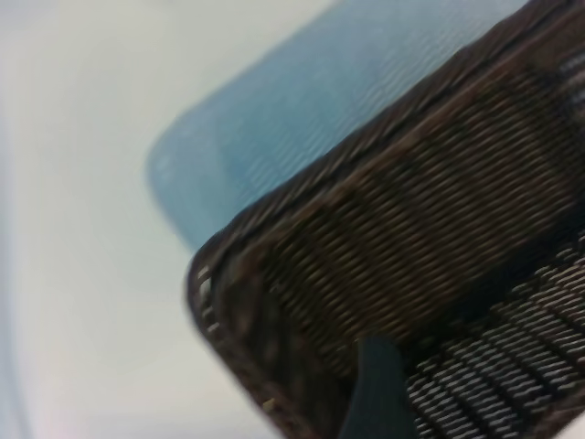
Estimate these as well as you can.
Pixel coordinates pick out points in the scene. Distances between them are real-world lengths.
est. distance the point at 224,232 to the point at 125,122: 71 mm
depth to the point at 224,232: 242 mm
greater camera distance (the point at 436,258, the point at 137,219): The point at 436,258
